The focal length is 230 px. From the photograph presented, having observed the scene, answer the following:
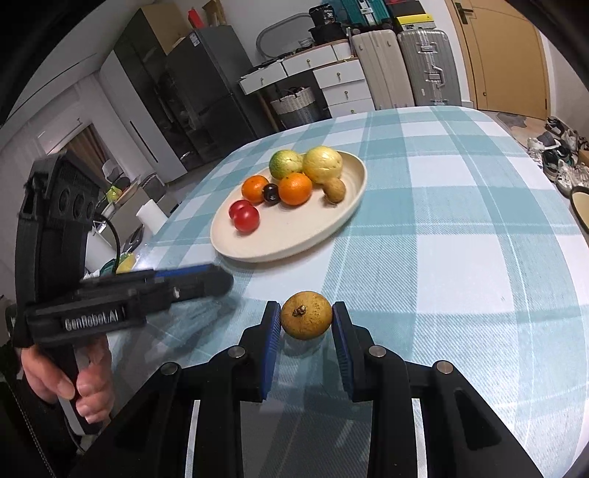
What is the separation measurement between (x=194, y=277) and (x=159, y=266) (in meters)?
0.25

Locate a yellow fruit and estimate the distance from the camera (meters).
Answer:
(323, 164), 0.250 meters

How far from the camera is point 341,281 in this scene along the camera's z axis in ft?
0.60

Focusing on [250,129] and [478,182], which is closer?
[478,182]

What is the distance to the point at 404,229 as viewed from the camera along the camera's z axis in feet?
0.62

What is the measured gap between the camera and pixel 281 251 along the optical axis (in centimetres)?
19.3

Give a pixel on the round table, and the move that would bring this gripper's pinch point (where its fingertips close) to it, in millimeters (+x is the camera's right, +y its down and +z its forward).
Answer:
[459,220], offset (140, -68, 42)

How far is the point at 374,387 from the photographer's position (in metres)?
0.06

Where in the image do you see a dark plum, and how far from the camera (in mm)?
[271, 192], 280 mm

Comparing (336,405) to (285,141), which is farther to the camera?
(285,141)

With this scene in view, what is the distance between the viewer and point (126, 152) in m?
2.31

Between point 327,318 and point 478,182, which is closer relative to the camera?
point 327,318

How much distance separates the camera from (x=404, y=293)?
153 mm

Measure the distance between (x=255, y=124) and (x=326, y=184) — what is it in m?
1.94

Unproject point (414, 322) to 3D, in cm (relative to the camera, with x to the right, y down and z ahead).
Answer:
(7.4, 4.6, 13.6)

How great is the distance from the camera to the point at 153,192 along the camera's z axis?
148.6 centimetres

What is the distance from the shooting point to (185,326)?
0.699 feet

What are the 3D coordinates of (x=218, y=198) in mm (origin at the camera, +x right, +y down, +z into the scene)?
(-168, -110, 407)

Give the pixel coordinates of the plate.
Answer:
(294, 235)

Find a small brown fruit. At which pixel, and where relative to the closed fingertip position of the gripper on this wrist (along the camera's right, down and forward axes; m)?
(334, 189), offset (0.030, -0.106, 0.104)

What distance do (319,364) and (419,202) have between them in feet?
0.58

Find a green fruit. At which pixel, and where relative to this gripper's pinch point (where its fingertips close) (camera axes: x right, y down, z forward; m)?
[285,163], offset (-0.028, -0.157, 0.155)

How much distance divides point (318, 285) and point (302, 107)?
1.88 m
